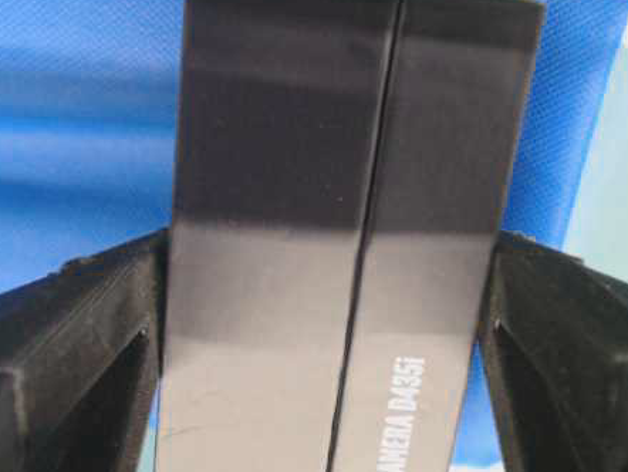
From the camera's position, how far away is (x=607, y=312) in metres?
0.107

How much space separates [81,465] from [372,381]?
0.050 meters

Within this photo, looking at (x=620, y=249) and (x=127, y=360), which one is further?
(x=620, y=249)

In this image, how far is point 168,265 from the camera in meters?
0.142

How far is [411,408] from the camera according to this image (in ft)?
0.501

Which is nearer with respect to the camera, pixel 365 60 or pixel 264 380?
pixel 365 60

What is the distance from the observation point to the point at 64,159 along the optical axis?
230 millimetres

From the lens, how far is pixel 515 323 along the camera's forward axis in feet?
0.413

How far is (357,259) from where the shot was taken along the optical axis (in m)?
0.142

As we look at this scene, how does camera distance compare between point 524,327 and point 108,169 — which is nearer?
point 524,327

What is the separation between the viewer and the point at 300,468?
0.159m

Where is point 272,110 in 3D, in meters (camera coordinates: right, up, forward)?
(-0.006, 0.018, 0.132)

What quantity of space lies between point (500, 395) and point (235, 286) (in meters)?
0.043

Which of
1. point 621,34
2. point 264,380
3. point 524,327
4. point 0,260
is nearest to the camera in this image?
point 524,327

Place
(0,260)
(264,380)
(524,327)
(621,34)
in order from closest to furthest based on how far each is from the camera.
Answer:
(524,327) < (264,380) < (621,34) < (0,260)

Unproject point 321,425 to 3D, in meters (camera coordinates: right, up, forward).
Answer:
(0.001, -0.032, 0.155)

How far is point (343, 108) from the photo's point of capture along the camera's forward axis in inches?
5.16

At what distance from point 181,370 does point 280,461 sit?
0.081ft

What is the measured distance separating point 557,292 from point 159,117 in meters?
0.133

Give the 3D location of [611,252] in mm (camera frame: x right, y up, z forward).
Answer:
(73, -4, 227)

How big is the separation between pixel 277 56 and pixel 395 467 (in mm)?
74

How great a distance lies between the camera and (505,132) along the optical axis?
0.436 ft
